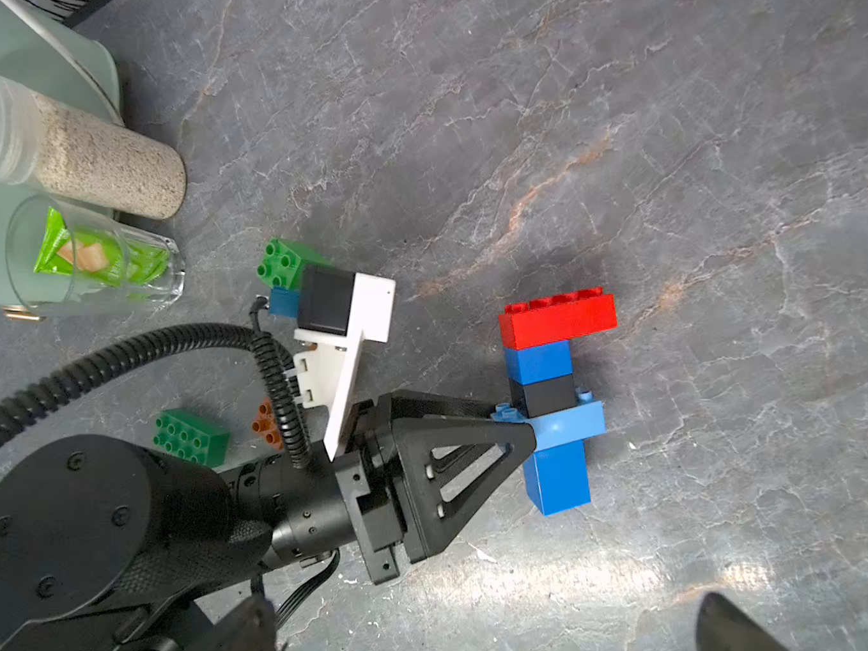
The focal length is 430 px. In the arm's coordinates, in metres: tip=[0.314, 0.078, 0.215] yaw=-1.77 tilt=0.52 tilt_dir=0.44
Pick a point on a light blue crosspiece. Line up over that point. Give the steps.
Light blue crosspiece: pixel (570, 427)
Spot straight below the gripper: (582, 446)
Offset right in the image: about -0.006 m
Offset up in the image: about 0.011 m
Image right, in the arm's axes = (cos(yaw), sin(yaw)) = (cos(-1.77), sin(-1.77)) = (-0.198, -0.980)
Image up, in the arm's axes = (-sin(yaw), cos(yaw)) = (0.980, -0.198)
Move = offset right * image right + offset up * image up = -0.006 * (-0.198, -0.980) + 0.011 * (0.980, -0.198) = (0.012, 0.004) m
Goal = tip + move = (0.314, 0.078) + (0.012, 0.004) = (0.326, 0.082) m
Length of the move = sqrt(0.012^2 + 0.004^2) = 0.013 m
Lined up before moving (within 0.02 m)? 0.013 < 0.02, so yes
